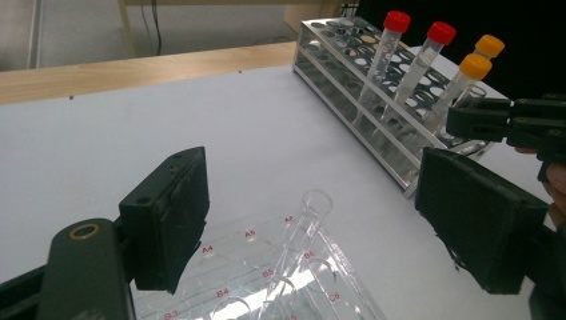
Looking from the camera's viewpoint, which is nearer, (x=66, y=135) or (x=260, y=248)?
(x=260, y=248)

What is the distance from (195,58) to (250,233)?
1.181ft

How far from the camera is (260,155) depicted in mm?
296

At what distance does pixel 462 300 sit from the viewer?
0.735 feet

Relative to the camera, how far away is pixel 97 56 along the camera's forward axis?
1.558 m

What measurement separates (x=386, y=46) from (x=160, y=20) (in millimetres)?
2046

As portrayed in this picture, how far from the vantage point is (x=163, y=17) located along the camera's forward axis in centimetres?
195.0

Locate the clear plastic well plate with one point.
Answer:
(267, 280)

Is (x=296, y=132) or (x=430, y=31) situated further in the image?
(x=296, y=132)

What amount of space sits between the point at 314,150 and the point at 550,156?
19.0 centimetres

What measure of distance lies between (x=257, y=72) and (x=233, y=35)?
1.726 metres

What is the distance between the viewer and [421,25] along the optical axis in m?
1.170

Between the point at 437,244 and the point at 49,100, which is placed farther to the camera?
the point at 49,100

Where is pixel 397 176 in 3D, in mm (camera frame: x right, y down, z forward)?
(116, 17, 290)

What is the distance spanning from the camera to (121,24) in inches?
72.16

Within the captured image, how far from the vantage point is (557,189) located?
197 millimetres

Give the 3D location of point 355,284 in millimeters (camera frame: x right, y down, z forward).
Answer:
(38, 64, 148)

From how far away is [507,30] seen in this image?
2.928 ft
